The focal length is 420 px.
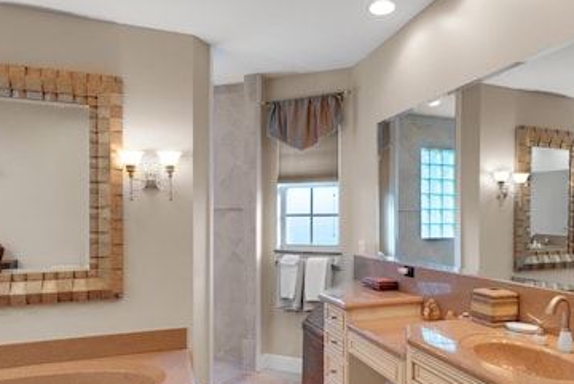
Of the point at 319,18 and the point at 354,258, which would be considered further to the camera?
the point at 354,258

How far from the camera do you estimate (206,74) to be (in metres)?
3.37

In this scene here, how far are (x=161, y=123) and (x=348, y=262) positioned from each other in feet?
5.95

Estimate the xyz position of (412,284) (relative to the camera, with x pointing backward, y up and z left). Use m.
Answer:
(-2.60, -0.61, -0.82)

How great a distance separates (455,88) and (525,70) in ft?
1.61

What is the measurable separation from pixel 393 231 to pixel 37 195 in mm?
2393

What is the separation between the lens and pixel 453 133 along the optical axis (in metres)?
2.33

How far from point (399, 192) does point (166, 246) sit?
67.2 inches

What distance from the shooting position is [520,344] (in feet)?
4.76

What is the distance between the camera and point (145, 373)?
8.60 feet

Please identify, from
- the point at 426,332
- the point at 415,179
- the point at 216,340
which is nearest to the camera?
the point at 426,332

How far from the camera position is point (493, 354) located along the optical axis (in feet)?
4.86

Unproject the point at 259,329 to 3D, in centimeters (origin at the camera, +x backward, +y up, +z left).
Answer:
(-380, -128, 24)

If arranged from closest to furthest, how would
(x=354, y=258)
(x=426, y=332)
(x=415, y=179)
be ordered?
1. (x=426, y=332)
2. (x=415, y=179)
3. (x=354, y=258)

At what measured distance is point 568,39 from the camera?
5.26 ft

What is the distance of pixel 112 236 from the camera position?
293 cm

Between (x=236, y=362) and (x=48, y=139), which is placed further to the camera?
(x=236, y=362)

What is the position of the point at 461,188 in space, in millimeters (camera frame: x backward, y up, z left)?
(-2204, 12, -961)

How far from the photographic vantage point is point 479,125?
210 cm

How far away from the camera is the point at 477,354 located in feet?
4.60

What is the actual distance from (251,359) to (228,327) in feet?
1.29

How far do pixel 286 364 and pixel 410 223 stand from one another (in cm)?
188

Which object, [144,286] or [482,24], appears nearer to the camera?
[482,24]
